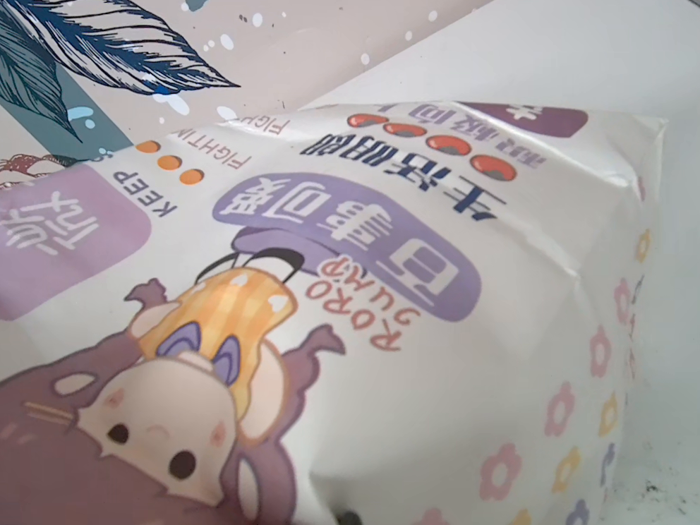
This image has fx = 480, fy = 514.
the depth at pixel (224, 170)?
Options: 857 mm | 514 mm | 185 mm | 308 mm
185 mm

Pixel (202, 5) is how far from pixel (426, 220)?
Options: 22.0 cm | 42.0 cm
42.0 cm

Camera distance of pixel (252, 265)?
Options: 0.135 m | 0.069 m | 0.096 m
0.135 m

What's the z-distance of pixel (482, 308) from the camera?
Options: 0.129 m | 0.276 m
0.129 m

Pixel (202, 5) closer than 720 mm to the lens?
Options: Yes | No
Yes

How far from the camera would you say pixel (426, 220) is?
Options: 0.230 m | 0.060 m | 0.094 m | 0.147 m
0.147 m

